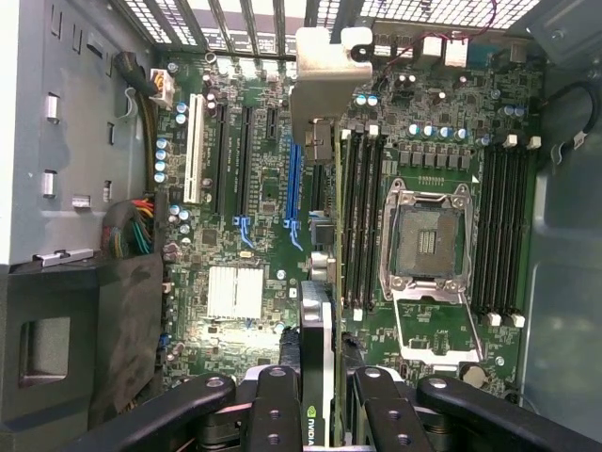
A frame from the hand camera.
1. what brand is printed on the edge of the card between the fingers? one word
NVIDIA
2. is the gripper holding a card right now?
Yes, it's gripping one
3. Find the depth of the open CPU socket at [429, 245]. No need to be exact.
0.31 m.
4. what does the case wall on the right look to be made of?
It looks like painted or coated sheet metal.
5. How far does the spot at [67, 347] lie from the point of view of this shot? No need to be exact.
About 0.18 m.
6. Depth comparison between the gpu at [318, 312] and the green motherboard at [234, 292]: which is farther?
The green motherboard is further away.
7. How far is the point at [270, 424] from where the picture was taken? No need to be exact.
The camera is 0.08 m from the point at [270, 424].
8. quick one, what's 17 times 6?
It's 102
